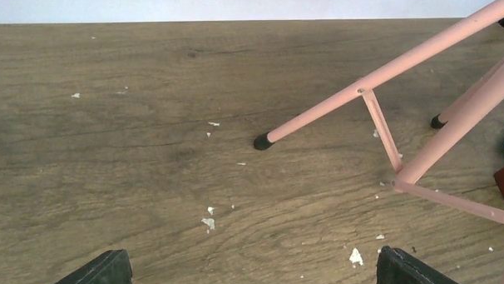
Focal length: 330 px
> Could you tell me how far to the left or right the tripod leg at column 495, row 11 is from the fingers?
Best guess: 16.7 centimetres right.
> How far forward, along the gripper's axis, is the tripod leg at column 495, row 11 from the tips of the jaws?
17.0 centimetres or so.
